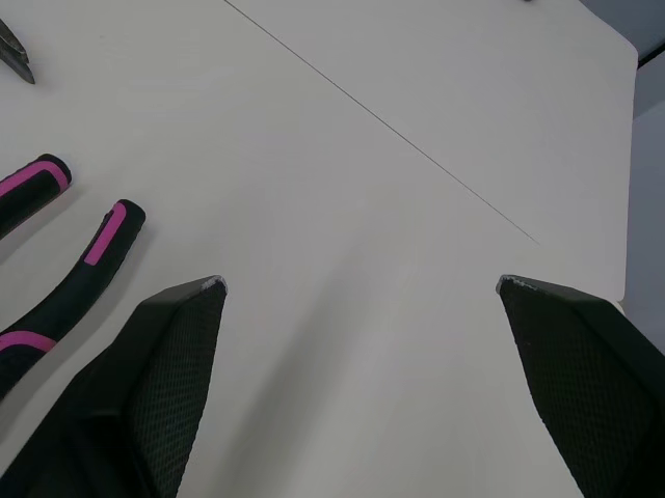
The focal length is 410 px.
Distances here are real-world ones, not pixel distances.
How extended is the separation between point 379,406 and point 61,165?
0.537 feet

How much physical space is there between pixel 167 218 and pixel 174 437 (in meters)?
0.119

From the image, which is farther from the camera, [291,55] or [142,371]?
[291,55]

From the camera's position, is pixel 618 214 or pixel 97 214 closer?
pixel 97 214

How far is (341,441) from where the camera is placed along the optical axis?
16.7 centimetres

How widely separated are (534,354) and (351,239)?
131 mm

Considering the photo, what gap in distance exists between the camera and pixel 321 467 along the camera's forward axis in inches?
6.31

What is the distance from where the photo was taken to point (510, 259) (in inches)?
10.21

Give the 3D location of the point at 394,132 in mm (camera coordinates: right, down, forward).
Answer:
(39, -77, 260)

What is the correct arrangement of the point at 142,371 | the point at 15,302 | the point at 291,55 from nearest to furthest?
the point at 142,371 < the point at 15,302 < the point at 291,55

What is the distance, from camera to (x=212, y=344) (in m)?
0.092

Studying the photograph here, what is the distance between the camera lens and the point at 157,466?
0.205ft

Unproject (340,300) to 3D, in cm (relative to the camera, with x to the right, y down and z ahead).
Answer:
(0.3, 2.3, 19.3)

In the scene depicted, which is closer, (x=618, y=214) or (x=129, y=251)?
(x=129, y=251)

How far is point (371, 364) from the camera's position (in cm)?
18.6

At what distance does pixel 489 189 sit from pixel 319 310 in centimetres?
16.2

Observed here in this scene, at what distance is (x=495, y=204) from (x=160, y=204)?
21.0cm

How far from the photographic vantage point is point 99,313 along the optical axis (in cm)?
14.7

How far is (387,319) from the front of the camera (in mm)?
199

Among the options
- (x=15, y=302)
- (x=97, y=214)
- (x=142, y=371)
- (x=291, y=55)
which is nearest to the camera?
(x=142, y=371)

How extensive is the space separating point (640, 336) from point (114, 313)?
6.10 inches

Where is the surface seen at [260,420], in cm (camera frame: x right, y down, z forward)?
(-2.9, 6.6, 15.8)

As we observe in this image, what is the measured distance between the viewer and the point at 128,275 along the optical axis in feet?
0.509
